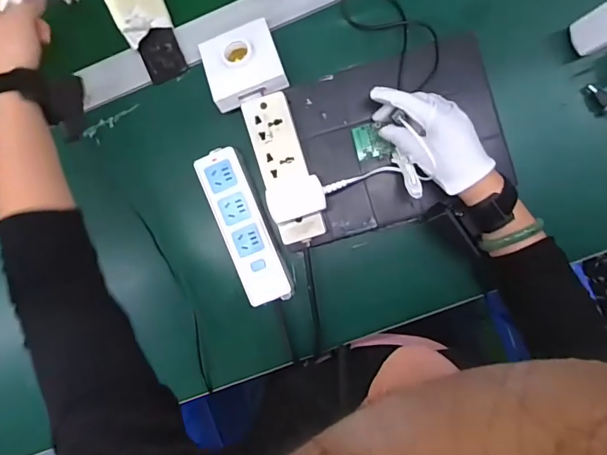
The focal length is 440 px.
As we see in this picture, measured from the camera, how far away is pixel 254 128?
1.650ft

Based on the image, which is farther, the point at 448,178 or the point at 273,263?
the point at 273,263

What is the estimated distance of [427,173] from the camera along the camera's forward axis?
470mm

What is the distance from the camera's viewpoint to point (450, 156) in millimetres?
456

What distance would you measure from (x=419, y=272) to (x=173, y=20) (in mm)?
448

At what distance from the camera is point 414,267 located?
556 mm

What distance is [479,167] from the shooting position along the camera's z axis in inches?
18.17

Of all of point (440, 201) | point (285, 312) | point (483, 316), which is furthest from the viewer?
point (483, 316)

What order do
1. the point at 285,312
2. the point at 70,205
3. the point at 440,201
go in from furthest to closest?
the point at 285,312, the point at 440,201, the point at 70,205

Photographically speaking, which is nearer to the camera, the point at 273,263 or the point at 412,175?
the point at 412,175

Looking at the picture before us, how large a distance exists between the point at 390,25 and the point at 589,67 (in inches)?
9.41

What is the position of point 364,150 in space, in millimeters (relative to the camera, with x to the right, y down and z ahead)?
(73, -91, 522)

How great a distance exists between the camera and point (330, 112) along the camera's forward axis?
20.64 inches

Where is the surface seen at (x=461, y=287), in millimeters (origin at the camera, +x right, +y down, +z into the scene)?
(192, 72, 536)

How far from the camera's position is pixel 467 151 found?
463 mm

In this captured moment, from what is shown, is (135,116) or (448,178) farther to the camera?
(135,116)

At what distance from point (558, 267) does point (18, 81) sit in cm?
58.8

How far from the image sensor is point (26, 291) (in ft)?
1.252

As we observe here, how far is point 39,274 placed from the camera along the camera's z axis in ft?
1.283

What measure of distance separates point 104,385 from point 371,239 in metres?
0.343

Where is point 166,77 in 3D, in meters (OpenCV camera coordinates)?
(-0.172, -0.190, 0.557)

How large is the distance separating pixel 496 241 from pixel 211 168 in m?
0.334

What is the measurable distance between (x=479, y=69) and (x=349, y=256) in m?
0.269
